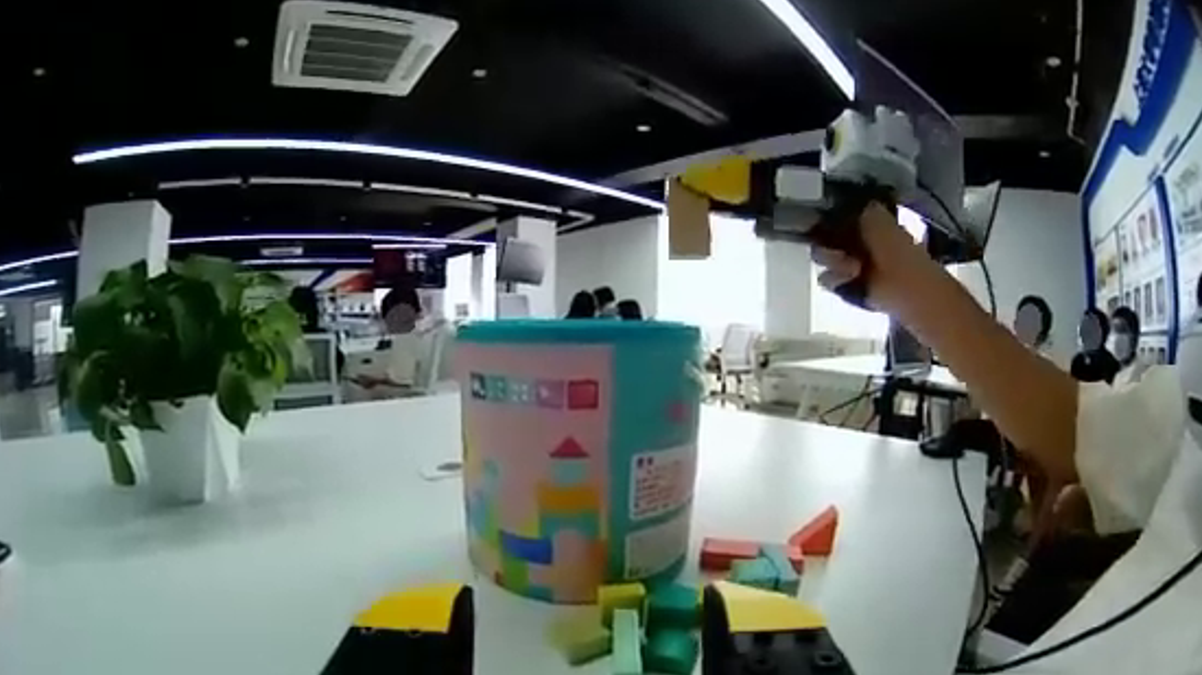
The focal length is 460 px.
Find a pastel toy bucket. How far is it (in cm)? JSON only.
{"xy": [578, 405], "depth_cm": 29.0}
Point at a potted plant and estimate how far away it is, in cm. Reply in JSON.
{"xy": [184, 350], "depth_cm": 34.6}
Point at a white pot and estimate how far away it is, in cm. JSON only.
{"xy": [193, 457], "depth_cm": 40.1}
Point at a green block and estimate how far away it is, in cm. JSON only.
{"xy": [669, 649], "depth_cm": 23.9}
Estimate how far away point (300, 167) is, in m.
4.08
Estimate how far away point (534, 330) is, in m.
0.29
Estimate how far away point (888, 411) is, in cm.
99.2
